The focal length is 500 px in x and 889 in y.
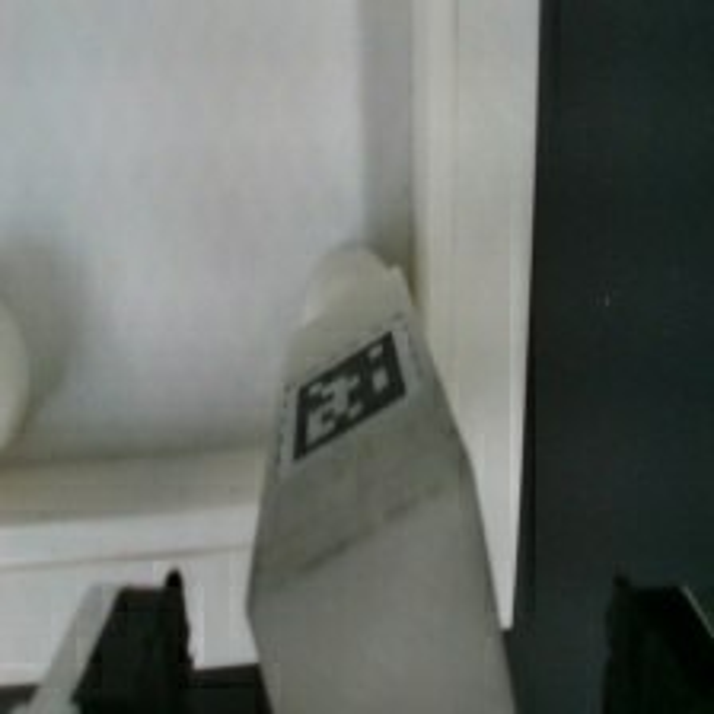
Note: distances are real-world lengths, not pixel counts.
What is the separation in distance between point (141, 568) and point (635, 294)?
159 mm

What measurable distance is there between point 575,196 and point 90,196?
0.477 ft

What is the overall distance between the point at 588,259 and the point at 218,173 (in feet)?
0.382

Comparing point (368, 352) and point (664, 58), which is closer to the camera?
point (368, 352)

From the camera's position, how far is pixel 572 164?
158mm

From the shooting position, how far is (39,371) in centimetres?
15.0

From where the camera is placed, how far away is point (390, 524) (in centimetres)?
6.3

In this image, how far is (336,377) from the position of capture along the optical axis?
0.324ft

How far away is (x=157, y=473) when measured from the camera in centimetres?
14.8

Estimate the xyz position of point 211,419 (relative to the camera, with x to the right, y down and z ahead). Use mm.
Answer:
(-47, 12, 157)

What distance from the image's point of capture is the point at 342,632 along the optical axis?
0.212 ft

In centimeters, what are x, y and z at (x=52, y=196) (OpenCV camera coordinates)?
(-8.8, -2.5, 14.3)

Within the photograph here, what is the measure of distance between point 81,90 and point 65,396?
0.168ft

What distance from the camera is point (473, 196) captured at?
12.7 centimetres

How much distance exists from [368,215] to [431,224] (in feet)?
0.094

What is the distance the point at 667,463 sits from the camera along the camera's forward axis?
17.8cm

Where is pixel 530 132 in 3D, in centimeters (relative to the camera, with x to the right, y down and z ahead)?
(4.2, -3.1, 12.5)

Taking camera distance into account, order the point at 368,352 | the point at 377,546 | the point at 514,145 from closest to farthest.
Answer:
the point at 377,546
the point at 368,352
the point at 514,145

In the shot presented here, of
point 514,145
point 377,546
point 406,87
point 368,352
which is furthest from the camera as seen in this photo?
point 406,87

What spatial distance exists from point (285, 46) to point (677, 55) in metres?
0.120

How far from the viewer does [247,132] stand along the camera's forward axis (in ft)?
0.475

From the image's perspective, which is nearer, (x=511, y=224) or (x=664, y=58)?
(x=511, y=224)
